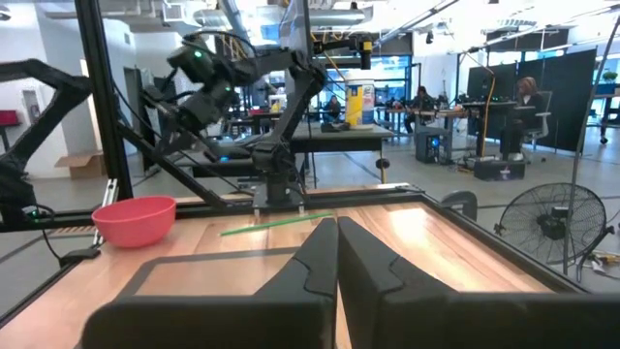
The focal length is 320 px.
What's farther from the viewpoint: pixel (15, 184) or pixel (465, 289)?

pixel (15, 184)

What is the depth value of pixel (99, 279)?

49.2 cm

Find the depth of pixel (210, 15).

524.1 cm

